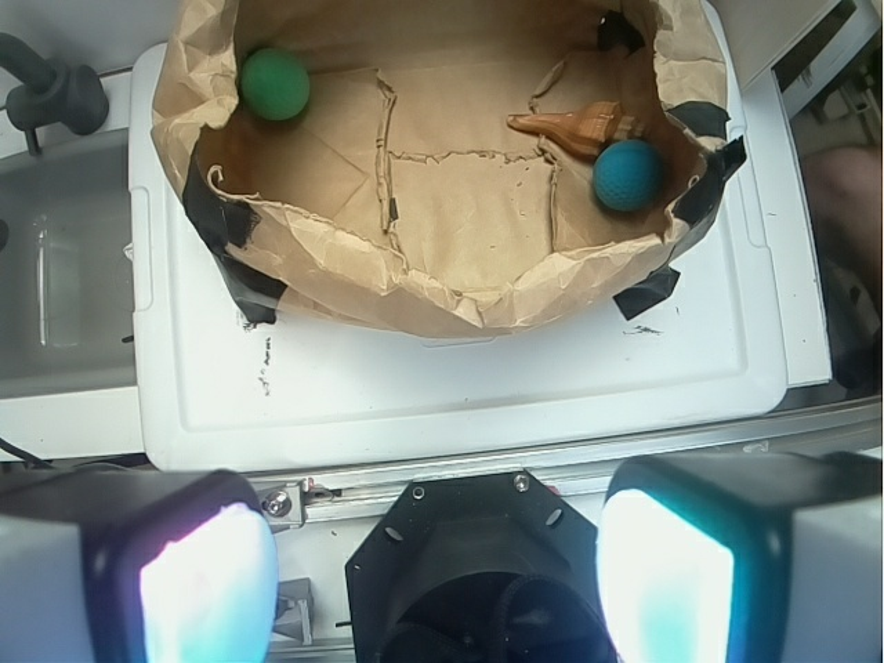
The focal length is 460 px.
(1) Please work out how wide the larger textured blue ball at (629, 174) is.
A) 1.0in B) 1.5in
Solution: B)
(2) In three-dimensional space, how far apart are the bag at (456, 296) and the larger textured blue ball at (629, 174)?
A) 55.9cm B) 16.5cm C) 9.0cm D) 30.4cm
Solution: B)
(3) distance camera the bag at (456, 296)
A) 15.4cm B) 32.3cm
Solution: A)
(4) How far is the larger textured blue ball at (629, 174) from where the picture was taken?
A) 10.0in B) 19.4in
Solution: A)
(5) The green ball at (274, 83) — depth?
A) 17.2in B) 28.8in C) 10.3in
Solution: C)
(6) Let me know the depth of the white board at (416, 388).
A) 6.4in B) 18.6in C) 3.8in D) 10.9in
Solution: D)
